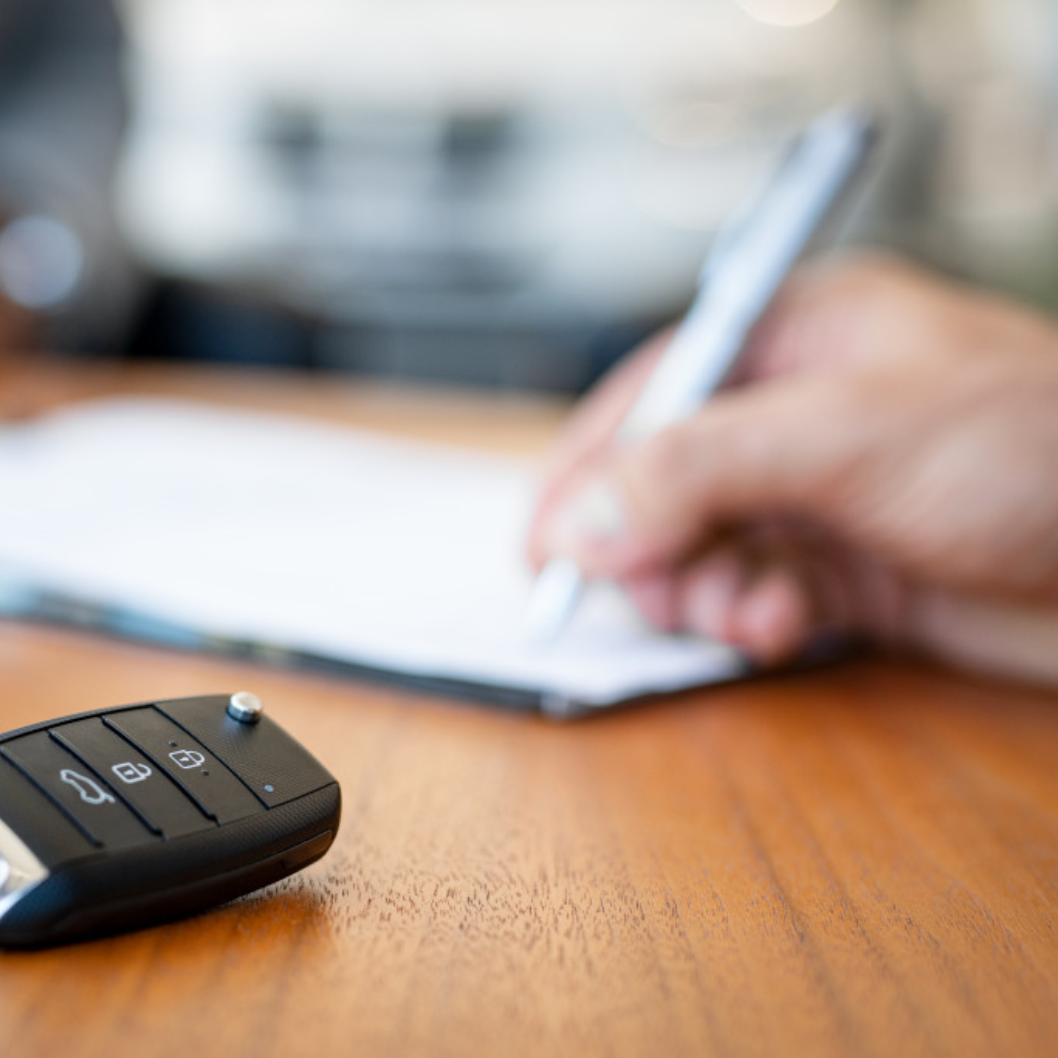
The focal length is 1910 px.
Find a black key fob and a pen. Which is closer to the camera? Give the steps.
Black key fob: pixel (110, 818), depth ≈ 26.8 cm
Pen: pixel (728, 307), depth ≈ 42.6 cm
Comparison: 26.8 < 42.6
Closer to the camera: black key fob
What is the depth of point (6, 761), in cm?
27.1
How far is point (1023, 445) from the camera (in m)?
0.39
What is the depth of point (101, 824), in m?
0.27
